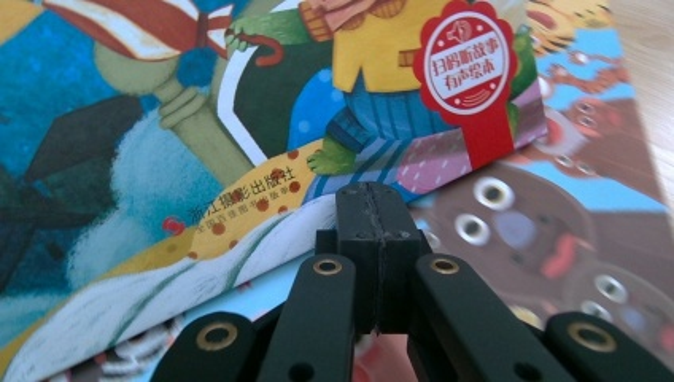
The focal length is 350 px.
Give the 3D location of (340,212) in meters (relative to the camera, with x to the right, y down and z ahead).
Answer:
(0.001, 0.005, 0.084)

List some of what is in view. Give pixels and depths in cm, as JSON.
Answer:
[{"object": "animal-face book", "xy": [539, 222], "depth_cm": 11.1}]

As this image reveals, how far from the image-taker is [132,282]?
9.9cm

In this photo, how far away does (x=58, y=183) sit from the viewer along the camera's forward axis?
3.53 inches

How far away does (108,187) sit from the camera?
93 mm

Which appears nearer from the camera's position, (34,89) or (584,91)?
(34,89)

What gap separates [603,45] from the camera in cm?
15.0

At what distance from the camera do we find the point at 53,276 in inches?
3.67

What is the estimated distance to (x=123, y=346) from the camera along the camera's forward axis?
101mm

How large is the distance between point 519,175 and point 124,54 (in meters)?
0.126

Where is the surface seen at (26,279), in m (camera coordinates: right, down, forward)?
(-0.083, 0.024, 0.091)

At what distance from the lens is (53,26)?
83mm

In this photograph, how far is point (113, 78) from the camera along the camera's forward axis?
8.9 cm

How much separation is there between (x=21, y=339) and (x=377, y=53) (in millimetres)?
128

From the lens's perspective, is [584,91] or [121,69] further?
[584,91]

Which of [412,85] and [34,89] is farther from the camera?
[412,85]

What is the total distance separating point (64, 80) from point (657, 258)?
0.561 feet

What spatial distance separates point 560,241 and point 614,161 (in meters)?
0.040
